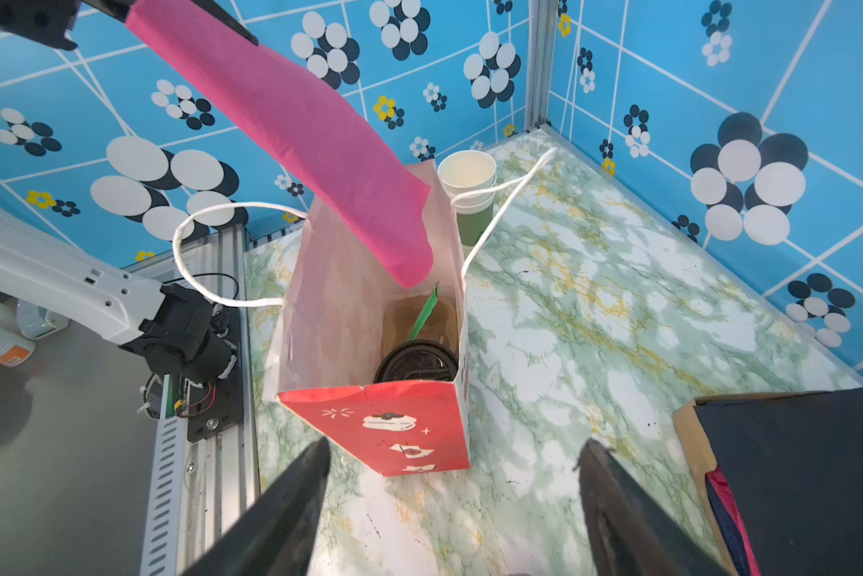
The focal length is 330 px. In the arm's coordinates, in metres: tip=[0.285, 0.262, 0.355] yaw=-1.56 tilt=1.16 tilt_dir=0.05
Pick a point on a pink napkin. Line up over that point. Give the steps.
Pink napkin: pixel (296, 117)
Going straight down, the gripper lands at: (472, 532)
Gap right in the picture ≈ -0.076 m
Gap up in the picture ≈ 0.143 m
Picture right, in the arm's axes = (cos(yaw), sin(yaw)) = (cos(-1.56), sin(-1.56)) = (0.011, -1.000)
Picture up, in the arm's axes = (-sin(yaw), cos(yaw)) = (1.000, 0.011)
Move = gap right * picture right + gap up * picture up = -0.076 * (0.011, -1.000) + 0.143 * (1.000, 0.011) = (0.142, 0.078) m
New position = tip + move = (0.285, 0.262) + (0.142, 0.078) = (0.427, 0.340) m
Length of the move = sqrt(0.142^2 + 0.078^2) = 0.162 m
Lined up before moving (within 0.02 m)? 0.162 >= 0.02, so no
